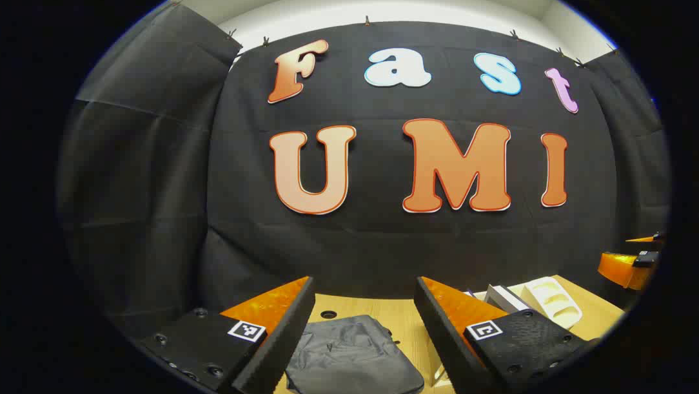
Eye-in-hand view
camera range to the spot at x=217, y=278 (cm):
73.9
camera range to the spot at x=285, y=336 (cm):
7.6
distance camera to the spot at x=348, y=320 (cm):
53.3
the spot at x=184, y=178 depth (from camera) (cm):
66.5
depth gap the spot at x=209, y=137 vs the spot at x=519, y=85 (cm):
35.2
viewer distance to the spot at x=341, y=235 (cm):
68.3
